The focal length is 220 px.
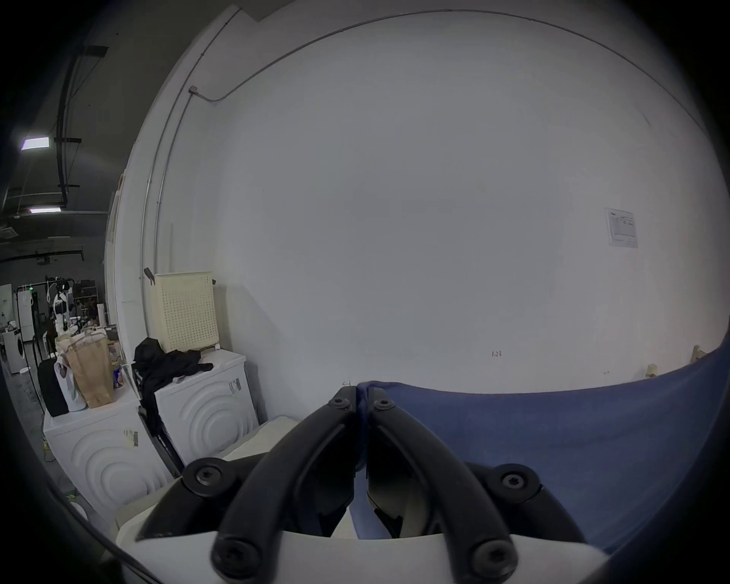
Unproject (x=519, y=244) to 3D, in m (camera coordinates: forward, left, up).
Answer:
(0.649, -0.561, 0.177)

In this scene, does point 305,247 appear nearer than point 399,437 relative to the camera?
No

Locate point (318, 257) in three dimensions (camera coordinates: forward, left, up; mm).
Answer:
(954, 212, 163)

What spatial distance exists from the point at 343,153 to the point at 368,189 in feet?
0.79

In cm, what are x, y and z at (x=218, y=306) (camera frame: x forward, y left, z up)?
(128.7, 102.9, -9.1)

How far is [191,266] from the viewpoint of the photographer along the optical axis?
141.2 centimetres

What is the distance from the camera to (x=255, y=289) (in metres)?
1.13

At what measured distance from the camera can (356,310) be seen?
90.9 centimetres

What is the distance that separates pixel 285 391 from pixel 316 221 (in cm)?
94.0

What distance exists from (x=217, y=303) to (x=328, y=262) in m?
0.96

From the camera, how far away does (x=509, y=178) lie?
63.0cm

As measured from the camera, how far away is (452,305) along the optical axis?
76.3 centimetres

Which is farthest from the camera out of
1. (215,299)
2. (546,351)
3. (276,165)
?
(215,299)

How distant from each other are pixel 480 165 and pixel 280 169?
0.98m

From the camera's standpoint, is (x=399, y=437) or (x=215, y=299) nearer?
(x=399, y=437)

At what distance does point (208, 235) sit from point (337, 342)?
1267 millimetres

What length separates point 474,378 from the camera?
745mm

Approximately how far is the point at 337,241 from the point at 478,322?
660 millimetres

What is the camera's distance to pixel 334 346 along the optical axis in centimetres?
96.3

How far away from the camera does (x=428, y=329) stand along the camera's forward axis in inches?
31.59

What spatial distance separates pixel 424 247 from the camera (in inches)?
30.82

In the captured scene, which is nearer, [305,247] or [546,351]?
[546,351]

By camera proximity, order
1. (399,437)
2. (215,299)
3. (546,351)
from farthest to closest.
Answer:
(215,299) > (546,351) > (399,437)
